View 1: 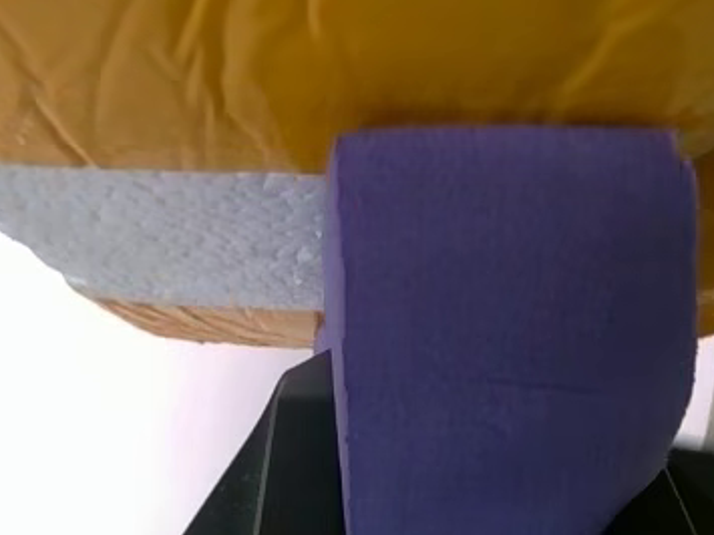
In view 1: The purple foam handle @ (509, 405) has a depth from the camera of 5.8cm.
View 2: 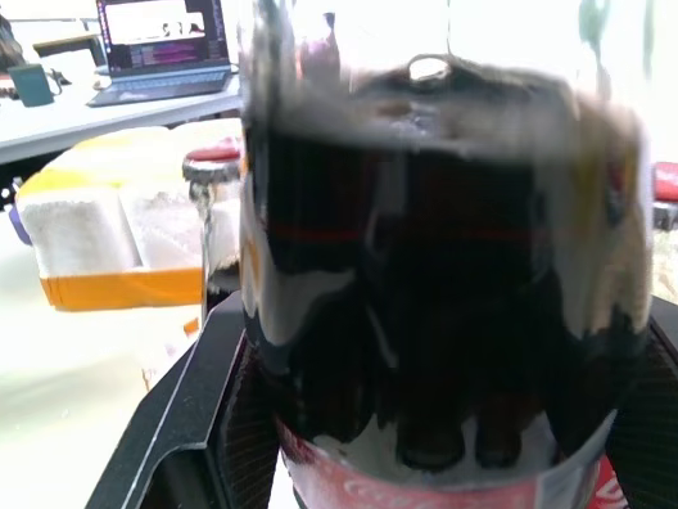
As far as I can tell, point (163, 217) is 38.6cm from the camera.
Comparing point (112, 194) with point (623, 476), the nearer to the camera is point (623, 476).
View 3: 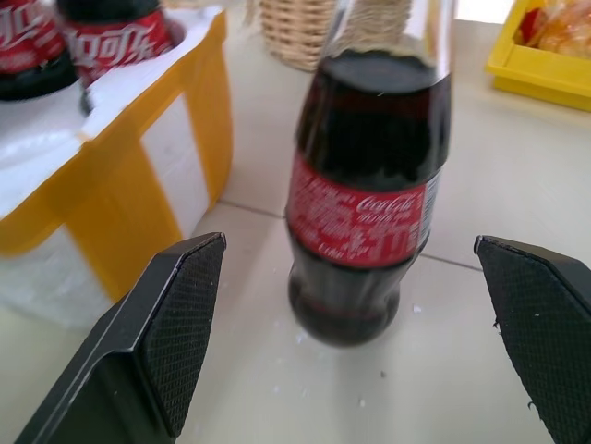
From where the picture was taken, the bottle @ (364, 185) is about 11.1cm away.
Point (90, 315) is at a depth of 16.1cm.
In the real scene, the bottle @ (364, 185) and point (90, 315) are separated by 13.4cm, point to point.
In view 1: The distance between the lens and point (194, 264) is 8.3cm.
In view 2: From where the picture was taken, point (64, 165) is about 44.0cm away.
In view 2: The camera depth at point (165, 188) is 37.8cm.
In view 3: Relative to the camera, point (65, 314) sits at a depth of 15.5cm.
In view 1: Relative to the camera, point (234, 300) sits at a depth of 9.0cm.
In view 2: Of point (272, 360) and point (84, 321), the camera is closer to point (272, 360).
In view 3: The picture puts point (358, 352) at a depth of 19.1cm.
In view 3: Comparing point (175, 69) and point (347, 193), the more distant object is point (175, 69).
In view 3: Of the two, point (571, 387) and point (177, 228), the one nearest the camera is point (571, 387).
